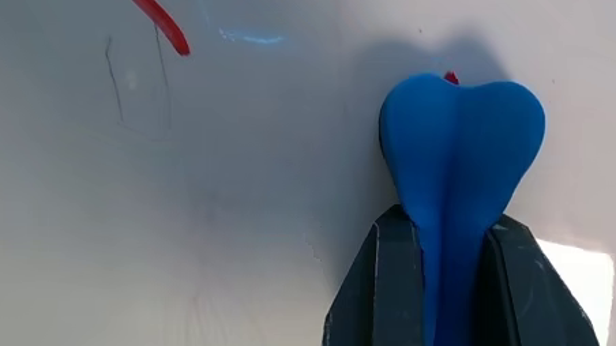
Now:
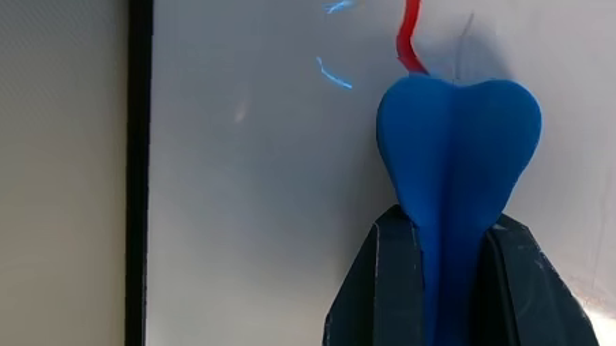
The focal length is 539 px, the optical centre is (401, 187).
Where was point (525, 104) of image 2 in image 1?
on the gripper
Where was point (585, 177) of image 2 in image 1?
out of view
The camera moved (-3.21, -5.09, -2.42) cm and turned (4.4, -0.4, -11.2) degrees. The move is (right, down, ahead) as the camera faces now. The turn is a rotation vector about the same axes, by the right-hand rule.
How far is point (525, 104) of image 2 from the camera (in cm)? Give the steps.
Same point in image 1: it moves with the camera, so can't triangulate
Depth by eye ≈ 11.1 cm
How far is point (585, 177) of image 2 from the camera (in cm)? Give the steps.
Same point in image 1: out of view, so can't triangulate
Depth by eye ≈ 14.7 cm
